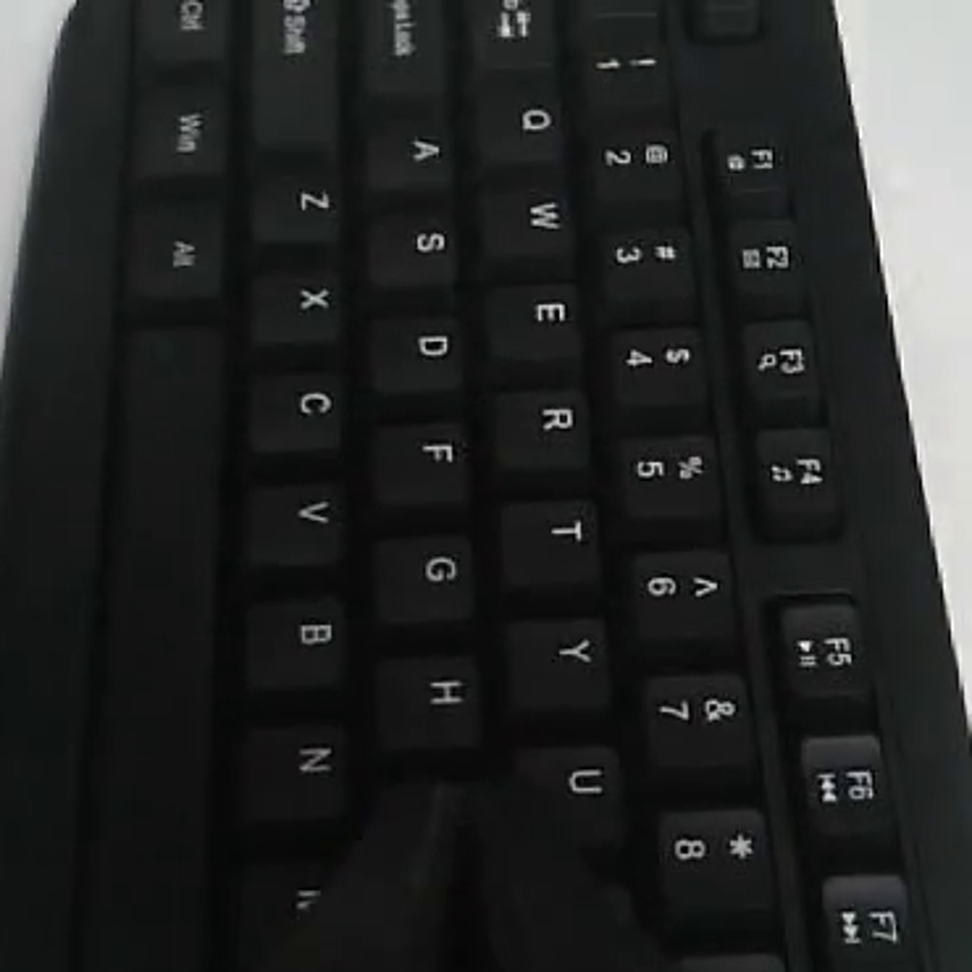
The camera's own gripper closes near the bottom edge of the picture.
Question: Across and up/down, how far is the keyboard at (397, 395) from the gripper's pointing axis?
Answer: 0.8 cm left, 3.0 cm up.

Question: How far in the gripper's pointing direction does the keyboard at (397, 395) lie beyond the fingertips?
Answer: Roughly 9.9 cm.

